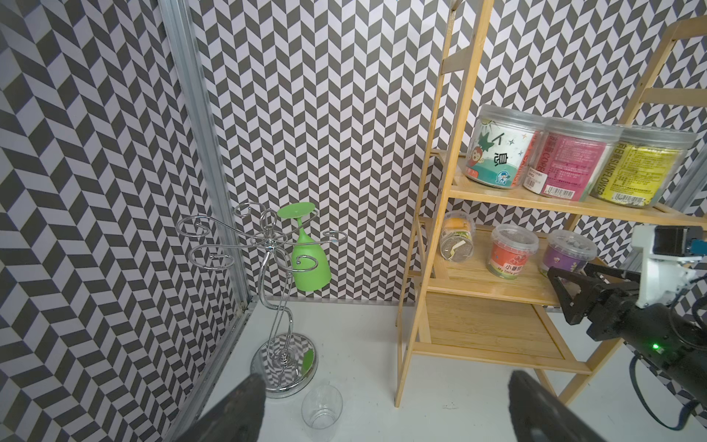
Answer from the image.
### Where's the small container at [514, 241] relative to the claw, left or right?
Right, judging by the image.

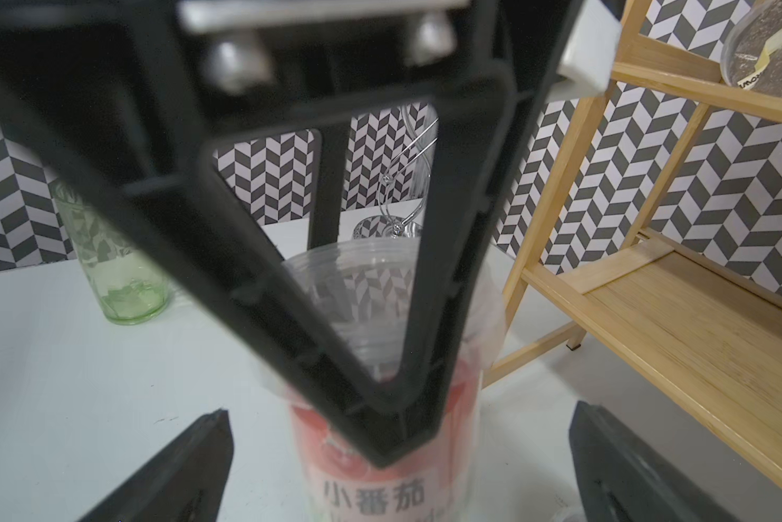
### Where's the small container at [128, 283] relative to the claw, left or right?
Left, judging by the image.

